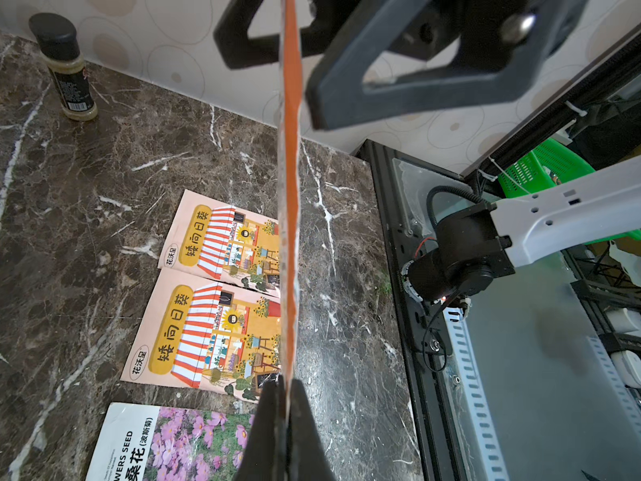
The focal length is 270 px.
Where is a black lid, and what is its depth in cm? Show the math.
Pixel: (54, 31)
Edge pixels: (39, 44), (74, 26)
Span in the image = √((74 − 39)² + (44 − 26)²) = 39 px
Physical span ≈ 4.0 cm
Depth = focal length × physical span / span in the image = 270 × 4.0 / 39 = 27.7 cm
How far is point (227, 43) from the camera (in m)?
0.117
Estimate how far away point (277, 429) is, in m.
0.071
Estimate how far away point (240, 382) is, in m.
0.285
